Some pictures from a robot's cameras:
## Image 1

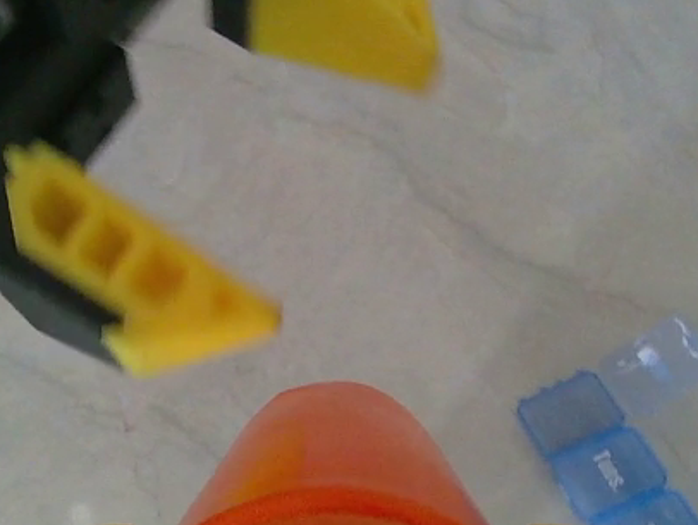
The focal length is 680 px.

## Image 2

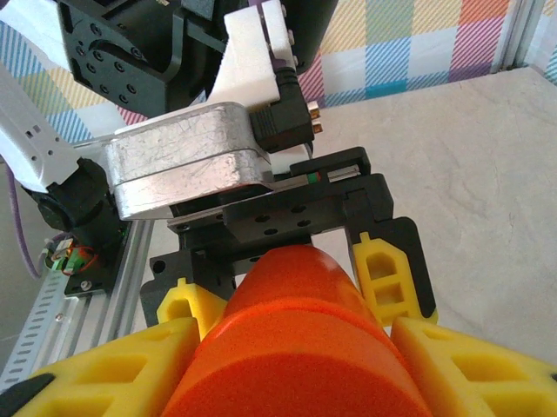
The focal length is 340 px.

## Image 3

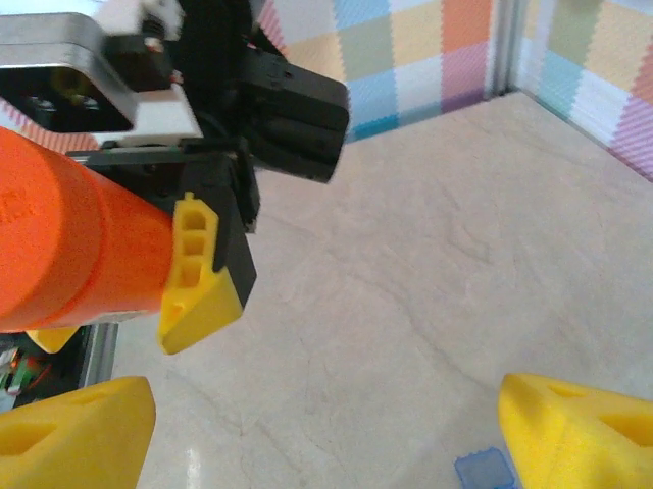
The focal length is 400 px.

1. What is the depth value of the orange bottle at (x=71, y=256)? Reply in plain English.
The depth of the orange bottle at (x=71, y=256) is 9.6 centimetres.
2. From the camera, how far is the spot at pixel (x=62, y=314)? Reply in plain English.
The distance between the lens and the spot at pixel (x=62, y=314) is 10.5 centimetres.
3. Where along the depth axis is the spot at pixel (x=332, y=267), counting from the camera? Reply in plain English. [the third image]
Measured from the camera, the spot at pixel (x=332, y=267) is 51.1 centimetres away.
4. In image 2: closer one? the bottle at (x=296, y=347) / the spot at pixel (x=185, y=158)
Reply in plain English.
Of the two, the bottle at (x=296, y=347) and the spot at pixel (x=185, y=158), the one nearest the camera is the bottle at (x=296, y=347).
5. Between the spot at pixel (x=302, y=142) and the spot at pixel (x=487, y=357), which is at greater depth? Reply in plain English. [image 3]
Comparing how far the spot at pixel (x=302, y=142) and the spot at pixel (x=487, y=357) are from the camera, the farther is the spot at pixel (x=487, y=357).
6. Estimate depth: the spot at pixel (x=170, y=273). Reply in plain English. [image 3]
The estimated depth of the spot at pixel (x=170, y=273) from the camera is 15.9 centimetres.
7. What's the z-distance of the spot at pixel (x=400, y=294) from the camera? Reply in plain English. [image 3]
The spot at pixel (x=400, y=294) is at a depth of 46.3 centimetres.
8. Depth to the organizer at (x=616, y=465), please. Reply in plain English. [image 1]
The range from the camera to the organizer at (x=616, y=465) is 28.2 centimetres.
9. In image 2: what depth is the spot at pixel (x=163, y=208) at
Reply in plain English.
From where the picture was taken, the spot at pixel (x=163, y=208) is about 9.2 centimetres away.
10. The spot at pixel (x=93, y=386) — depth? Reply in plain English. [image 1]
In camera coordinates, the spot at pixel (x=93, y=386) has a depth of 36.2 centimetres.
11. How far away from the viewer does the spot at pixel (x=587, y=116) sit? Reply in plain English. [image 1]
The range from the camera to the spot at pixel (x=587, y=116) is 39.8 centimetres.
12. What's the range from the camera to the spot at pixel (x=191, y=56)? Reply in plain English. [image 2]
The distance between the lens and the spot at pixel (x=191, y=56) is 16.9 centimetres.
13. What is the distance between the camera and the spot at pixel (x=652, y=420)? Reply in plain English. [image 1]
The camera sees the spot at pixel (x=652, y=420) at a depth of 31.1 centimetres.
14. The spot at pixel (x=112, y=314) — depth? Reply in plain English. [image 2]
Looking through the camera, the spot at pixel (x=112, y=314) is about 44.5 centimetres away.
